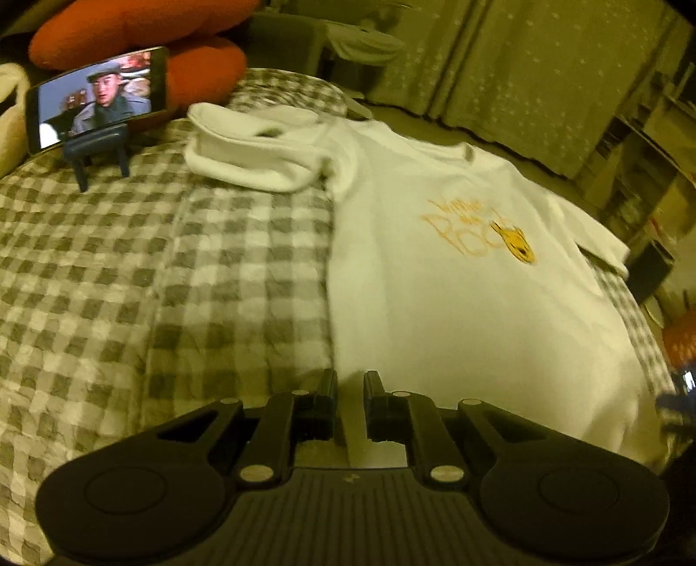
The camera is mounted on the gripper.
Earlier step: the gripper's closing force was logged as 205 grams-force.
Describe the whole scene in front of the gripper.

A pale shirt with a bear's face and lettering on its front is spread out on a checked bedcover. To the left, a phone on a small dark stand shows a person wearing a cap, with plump red-orange objects behind it. Patterned curtains and cluttered shelves are in the dim background.

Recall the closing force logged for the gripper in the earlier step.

205 grams-force

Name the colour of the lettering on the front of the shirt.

Orange-yellow

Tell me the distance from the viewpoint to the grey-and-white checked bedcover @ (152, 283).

20.0 cm.

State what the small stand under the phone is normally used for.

It holds a phone upright so its screen can be viewed hands-free.

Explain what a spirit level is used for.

A spirit level is used to check whether a surface is perfectly horizontal or vertical.

